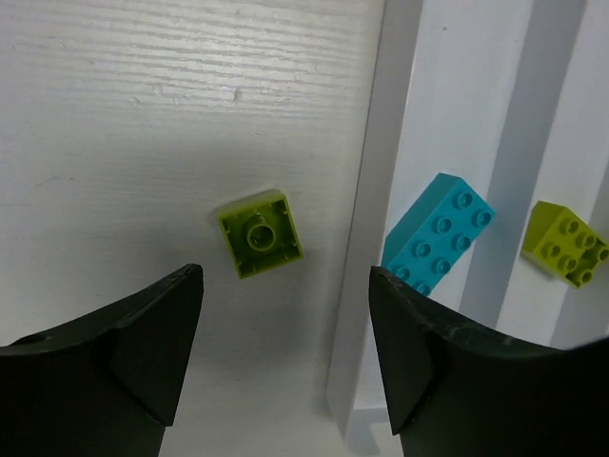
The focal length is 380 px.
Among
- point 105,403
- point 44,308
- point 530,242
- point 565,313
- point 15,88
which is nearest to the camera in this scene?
point 105,403

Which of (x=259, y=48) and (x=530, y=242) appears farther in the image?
(x=530, y=242)

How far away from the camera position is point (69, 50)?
0.153 metres

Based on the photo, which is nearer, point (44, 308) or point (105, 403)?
point (105, 403)

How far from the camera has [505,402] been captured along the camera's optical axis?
54 mm

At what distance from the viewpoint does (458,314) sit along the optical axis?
0.311 feet

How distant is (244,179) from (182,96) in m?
0.046

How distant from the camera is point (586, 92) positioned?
0.207m

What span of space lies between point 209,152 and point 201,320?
0.088 metres

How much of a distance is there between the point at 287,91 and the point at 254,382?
16.0 centimetres

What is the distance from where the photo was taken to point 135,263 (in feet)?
0.599

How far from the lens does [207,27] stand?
0.528ft

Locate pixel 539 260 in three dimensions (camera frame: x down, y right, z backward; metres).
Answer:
(0.016, 0.138, -0.212)

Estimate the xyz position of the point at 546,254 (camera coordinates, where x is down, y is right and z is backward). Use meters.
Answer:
(0.013, 0.139, -0.206)

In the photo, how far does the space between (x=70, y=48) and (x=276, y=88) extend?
87 millimetres

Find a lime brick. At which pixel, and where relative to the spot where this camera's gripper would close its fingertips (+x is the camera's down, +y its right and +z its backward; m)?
[260,232], offset (-0.016, -0.012, -0.024)

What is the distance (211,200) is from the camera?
182mm

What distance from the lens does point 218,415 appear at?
8.56 inches
